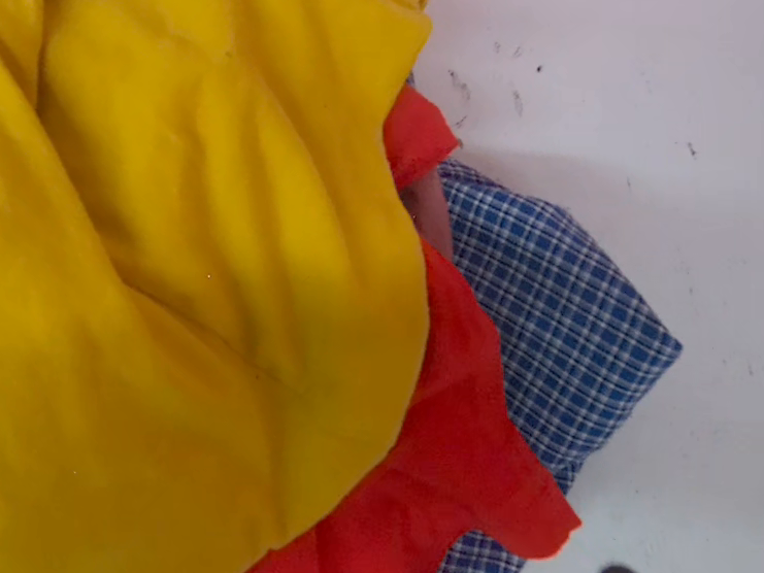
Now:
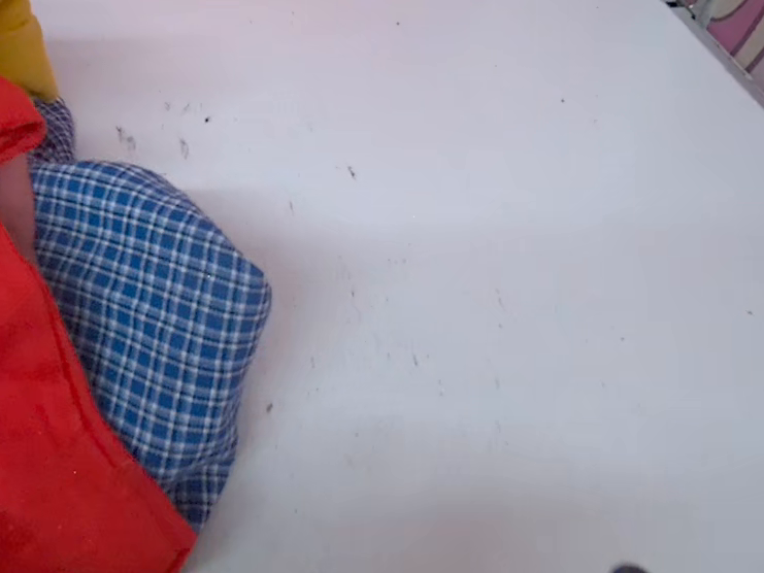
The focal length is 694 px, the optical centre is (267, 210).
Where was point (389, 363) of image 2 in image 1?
[723, 367]
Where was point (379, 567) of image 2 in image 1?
[708, 551]
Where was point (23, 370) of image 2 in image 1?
[475, 398]
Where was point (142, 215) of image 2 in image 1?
[563, 265]
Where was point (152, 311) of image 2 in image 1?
[564, 348]
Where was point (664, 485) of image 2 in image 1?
out of view
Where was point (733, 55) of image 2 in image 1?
out of view
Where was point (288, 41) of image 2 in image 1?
out of view
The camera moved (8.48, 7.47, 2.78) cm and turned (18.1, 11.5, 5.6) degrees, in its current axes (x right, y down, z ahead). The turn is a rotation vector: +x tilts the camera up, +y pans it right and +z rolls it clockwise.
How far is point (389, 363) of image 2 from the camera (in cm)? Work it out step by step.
Same point in image 1: (723, 367)
Lens distortion: small, but non-square pixels can throw off triangulation
Depth by eye ≈ 22.9 cm
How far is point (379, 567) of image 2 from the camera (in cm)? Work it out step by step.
Same point in image 1: (708, 551)
Lens distortion: small, but non-square pixels can throw off triangulation
Depth by eye ≈ 18.5 cm
